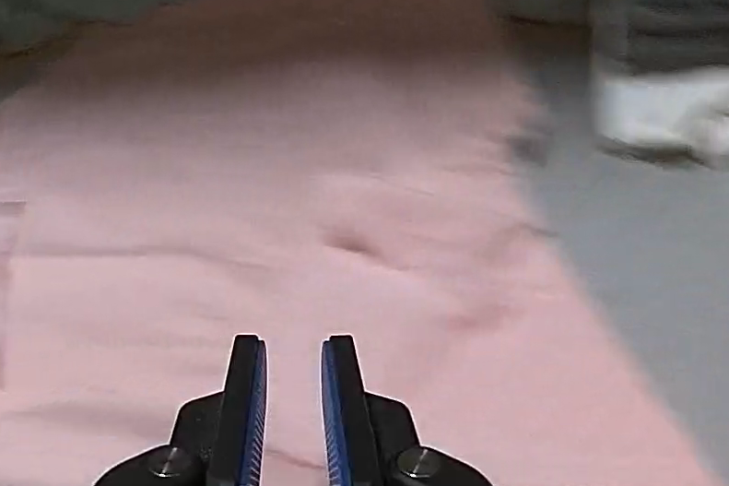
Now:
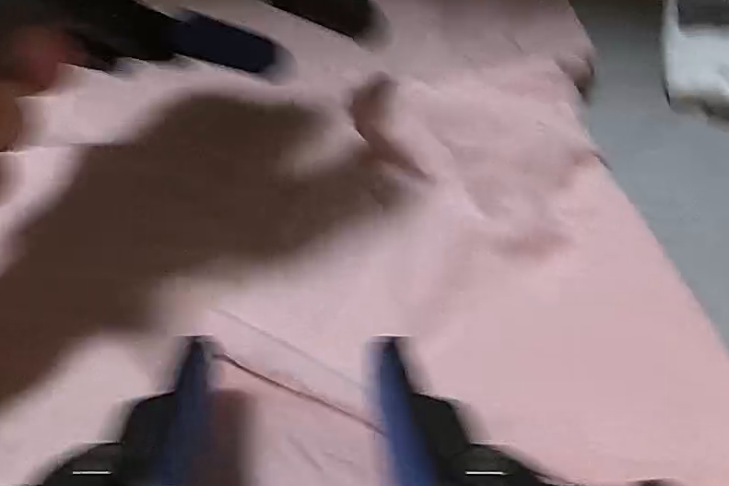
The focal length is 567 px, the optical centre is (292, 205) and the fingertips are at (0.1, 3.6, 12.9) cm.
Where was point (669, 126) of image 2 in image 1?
[613, 176]
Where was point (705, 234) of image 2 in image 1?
[643, 282]
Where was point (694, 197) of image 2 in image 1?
[633, 247]
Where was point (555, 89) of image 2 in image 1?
[498, 166]
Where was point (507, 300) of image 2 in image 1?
[461, 370]
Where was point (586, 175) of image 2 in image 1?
[528, 247]
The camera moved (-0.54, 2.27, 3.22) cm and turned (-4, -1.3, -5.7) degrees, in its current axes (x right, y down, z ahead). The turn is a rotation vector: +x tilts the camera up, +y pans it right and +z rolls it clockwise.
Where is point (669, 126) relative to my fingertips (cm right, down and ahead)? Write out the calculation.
Same point in image 1: (613, 176)
Lens distortion: too large to triangulate
Depth by eye ~ 22.8 cm
Right of the camera ~ 18.3 cm
Down from the camera ~ -3.8 cm
From the fingertips = (right, down, depth) - fingertips = (18.3, -3.8, 22.8) - (0.1, 3.6, 12.9) = (18.2, -7.4, 9.9) cm
Between the fingers? no
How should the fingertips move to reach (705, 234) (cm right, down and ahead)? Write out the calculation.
Same point in image 1: (643, 282)
Lens distortion: too large to triangulate
Depth by eye ~ 17.1 cm
Right of the camera ~ 15.5 cm
Down from the camera ~ 1.1 cm
From the fingertips = (right, down, depth) - fingertips = (15.5, 1.1, 17.1) - (0.1, 3.6, 12.9) = (15.4, -2.5, 4.2) cm
Between the fingers? no
